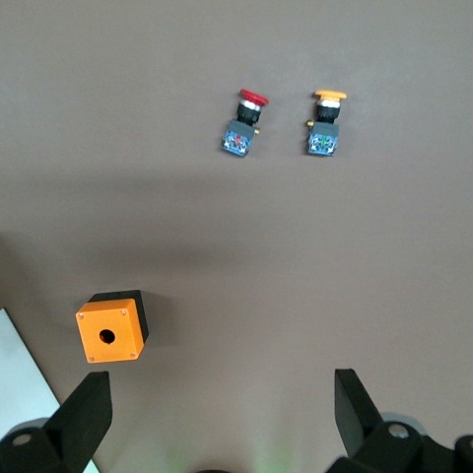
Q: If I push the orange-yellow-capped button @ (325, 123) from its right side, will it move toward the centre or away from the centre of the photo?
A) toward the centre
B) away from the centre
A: A
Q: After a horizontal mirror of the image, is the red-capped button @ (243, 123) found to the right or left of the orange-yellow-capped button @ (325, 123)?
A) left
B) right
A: B
